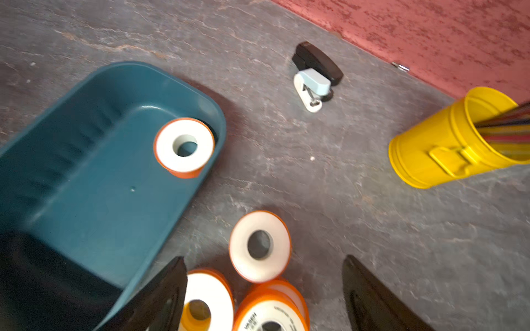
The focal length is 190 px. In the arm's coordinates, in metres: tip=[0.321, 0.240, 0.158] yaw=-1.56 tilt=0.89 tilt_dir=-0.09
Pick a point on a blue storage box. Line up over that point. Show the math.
Blue storage box: at (85, 200)
Going straight down, the gripper lands at: (247, 258)
Error right in the image ≈ -0.190 m
Error up in the image ≈ 0.053 m
Image right, in the arm's axes = (cos(yaw), sin(yaw)) = (cos(-1.56), sin(-1.56)) = (0.011, -1.000)
Image up, in the arm's axes = (-sin(yaw), cos(yaw)) = (1.000, 0.011)
Move = error right × image right + error up × image up = -0.190 × (0.011, -1.000) + 0.053 × (1.000, 0.011) = (0.051, 0.191) m
Goal = tip + move = (0.321, 0.240) + (0.051, 0.191) = (0.372, 0.431) m
Distance to move = √(0.051² + 0.191²) = 0.198 m
Lined up before moving (within 0.02 m)? 0.198 ≥ 0.02, so no
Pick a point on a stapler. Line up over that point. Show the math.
Stapler: at (315, 74)
Going straight down, the gripper lands at: (247, 258)
Error right in the image ≈ 0.095 m
Error up in the image ≈ 0.246 m
Image right, in the arm's axes = (cos(yaw), sin(yaw)) = (cos(-1.56), sin(-1.56)) = (0.011, -1.000)
Image up, in the arm's axes = (-sin(yaw), cos(yaw)) = (1.000, 0.011)
Move = error right × image right + error up × image up = 0.095 × (0.011, -1.000) + 0.246 × (1.000, 0.011) = (0.247, -0.092) m
Goal = tip + move = (0.321, 0.240) + (0.247, -0.092) = (0.568, 0.148) m
Distance to move = √(0.247² + (-0.092)²) = 0.264 m
Lined up before moving (within 0.02 m)? 0.264 ≥ 0.02, so no
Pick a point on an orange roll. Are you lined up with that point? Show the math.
Orange roll: at (259, 246)
Going straight down, the gripper lands at: (247, 258)
Error right in the image ≈ 0.016 m
Error up in the image ≈ 0.012 m
Image right, in the arm's axes = (cos(yaw), sin(yaw)) = (cos(-1.56), sin(-1.56)) = (0.011, -1.000)
Image up, in the arm's axes = (-sin(yaw), cos(yaw)) = (1.000, 0.011)
Move = error right × image right + error up × image up = 0.016 × (0.011, -1.000) + 0.012 × (1.000, 0.011) = (0.012, -0.016) m
Goal = tip + move = (0.321, 0.240) + (0.012, -0.016) = (0.333, 0.224) m
Distance to move = √(0.012² + (-0.016)²) = 0.02000 m
Lined up (within 0.02 m)? 0.02000 ≥ 0.02, so no
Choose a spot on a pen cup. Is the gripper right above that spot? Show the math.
Pen cup: at (439, 143)
Going straight down, the gripper lands at: (247, 258)
Error right in the image ≈ 0.234 m
Error up in the image ≈ 0.125 m
Image right, in the arm's axes = (cos(yaw), sin(yaw)) = (cos(-1.56), sin(-1.56)) = (0.011, -1.000)
Image up, in the arm's axes = (-sin(yaw), cos(yaw)) = (1.000, 0.011)
Move = error right × image right + error up × image up = 0.234 × (0.011, -1.000) + 0.125 × (1.000, 0.011) = (0.128, -0.233) m
Goal = tip + move = (0.321, 0.240) + (0.128, -0.233) = (0.449, 0.007) m
Distance to move = √(0.128² + (-0.233)²) = 0.266 m
Lined up (within 0.02 m)? 0.266 ≥ 0.02, so no
